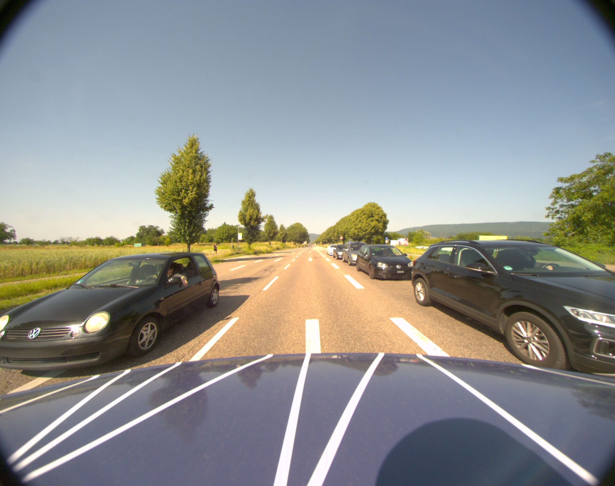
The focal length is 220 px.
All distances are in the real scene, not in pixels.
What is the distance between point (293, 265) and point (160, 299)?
13121mm

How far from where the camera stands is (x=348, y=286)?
27.4ft

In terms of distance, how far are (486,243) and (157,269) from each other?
38.7 metres

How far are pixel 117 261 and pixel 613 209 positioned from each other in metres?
44.5

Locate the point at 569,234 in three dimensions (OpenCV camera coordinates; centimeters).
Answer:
(2771, -121, 2298)

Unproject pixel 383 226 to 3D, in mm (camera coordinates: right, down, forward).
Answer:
(26011, -6423, 75518)

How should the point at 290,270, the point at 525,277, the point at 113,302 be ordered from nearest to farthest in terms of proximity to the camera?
the point at 113,302
the point at 525,277
the point at 290,270

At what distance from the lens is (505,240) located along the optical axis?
2978cm

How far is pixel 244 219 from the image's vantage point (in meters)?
37.7

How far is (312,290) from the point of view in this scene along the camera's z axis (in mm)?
7657

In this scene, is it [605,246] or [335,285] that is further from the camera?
[605,246]

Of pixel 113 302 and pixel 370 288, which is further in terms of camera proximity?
pixel 370 288

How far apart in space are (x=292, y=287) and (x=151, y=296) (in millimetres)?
5282

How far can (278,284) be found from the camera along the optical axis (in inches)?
352

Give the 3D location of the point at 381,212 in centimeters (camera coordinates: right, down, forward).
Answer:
(2557, -1169, 7624)

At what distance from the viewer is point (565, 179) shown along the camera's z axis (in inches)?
925

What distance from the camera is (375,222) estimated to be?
243 ft

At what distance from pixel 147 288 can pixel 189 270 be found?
0.98 metres

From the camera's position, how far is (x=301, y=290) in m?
7.82

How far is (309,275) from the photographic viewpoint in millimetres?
11180

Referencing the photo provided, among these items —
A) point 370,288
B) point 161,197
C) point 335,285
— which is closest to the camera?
point 370,288

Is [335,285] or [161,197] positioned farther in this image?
[161,197]

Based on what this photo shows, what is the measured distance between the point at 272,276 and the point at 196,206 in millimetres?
11647
